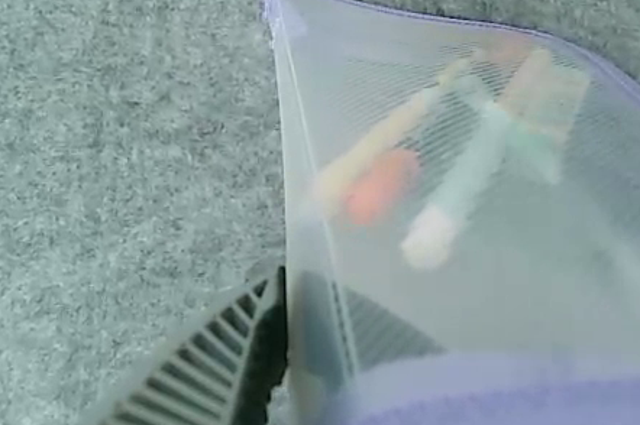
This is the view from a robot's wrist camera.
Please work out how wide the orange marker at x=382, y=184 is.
about 1.3 centimetres
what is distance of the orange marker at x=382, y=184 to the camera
about 19.2 centimetres
